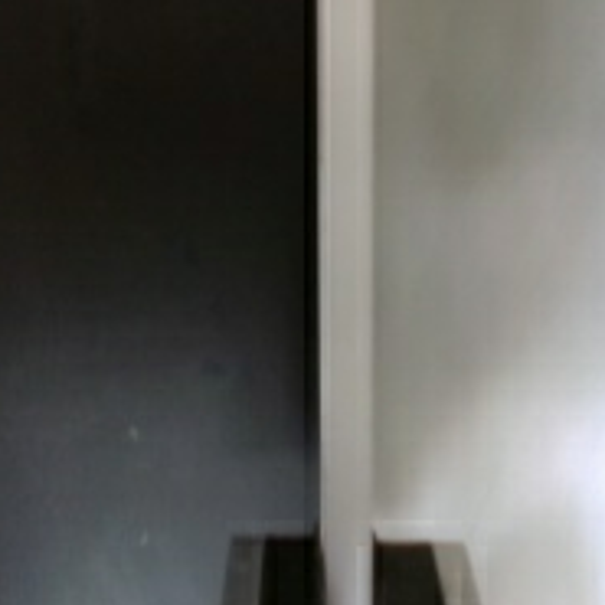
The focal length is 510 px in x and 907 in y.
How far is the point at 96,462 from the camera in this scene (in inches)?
4.28

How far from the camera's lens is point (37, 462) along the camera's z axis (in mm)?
109

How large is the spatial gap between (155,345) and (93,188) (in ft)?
0.070

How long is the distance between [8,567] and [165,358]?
43 mm

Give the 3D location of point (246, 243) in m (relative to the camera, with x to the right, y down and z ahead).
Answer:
(-0.011, -0.007, 0.105)

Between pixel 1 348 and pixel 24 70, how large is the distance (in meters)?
0.032

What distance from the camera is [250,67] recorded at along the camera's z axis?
10.1 cm

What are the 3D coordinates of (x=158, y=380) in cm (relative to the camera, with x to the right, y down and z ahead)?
(-3.0, 0.9, 10.7)

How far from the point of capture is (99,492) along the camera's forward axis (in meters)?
0.109

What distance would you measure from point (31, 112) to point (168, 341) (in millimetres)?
36

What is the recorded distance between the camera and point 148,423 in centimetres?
10.8

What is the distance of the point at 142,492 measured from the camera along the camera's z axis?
10.9 cm

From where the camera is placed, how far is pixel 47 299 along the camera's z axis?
0.105 meters

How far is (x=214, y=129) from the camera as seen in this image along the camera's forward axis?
10.2 centimetres

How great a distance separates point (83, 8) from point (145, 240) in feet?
0.089

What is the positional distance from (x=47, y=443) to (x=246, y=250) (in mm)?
47

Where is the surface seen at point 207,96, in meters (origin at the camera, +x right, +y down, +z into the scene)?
(-0.019, -0.023, 0.102)

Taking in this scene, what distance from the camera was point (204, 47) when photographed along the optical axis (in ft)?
0.331
